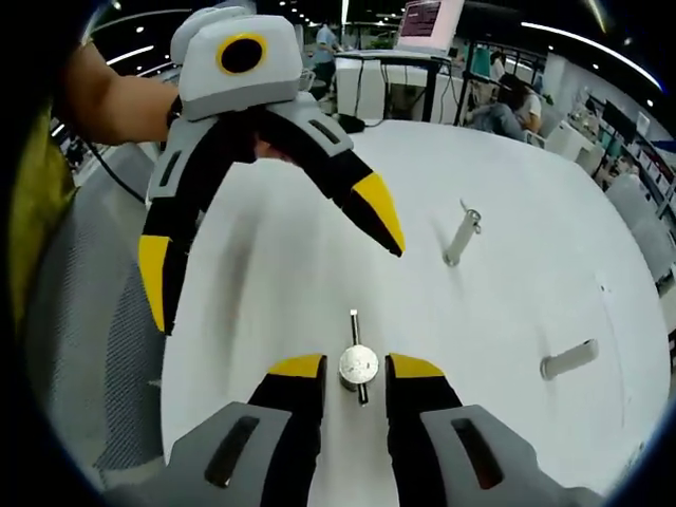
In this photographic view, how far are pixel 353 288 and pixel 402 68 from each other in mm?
2028

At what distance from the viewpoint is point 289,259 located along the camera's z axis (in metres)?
0.215

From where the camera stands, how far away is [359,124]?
0.391 meters

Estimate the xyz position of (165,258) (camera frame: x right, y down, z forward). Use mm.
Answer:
(-87, 0, 81)

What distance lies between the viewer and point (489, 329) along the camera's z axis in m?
0.166

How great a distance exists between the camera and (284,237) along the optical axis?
0.232 m

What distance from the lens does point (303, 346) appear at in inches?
6.45

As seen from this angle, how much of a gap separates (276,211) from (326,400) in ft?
0.692

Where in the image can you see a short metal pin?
[359, 367]

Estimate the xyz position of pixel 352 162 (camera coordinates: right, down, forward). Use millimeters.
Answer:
(2, -56, 124)

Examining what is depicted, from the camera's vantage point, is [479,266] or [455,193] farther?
[455,193]

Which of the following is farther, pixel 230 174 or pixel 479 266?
pixel 230 174

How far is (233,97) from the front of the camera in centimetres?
9.6

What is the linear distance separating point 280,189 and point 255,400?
26.9 centimetres

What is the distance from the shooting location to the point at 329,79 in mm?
2220

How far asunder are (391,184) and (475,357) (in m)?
0.231

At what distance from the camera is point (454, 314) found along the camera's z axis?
0.583ft

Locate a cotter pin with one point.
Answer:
(353, 320)
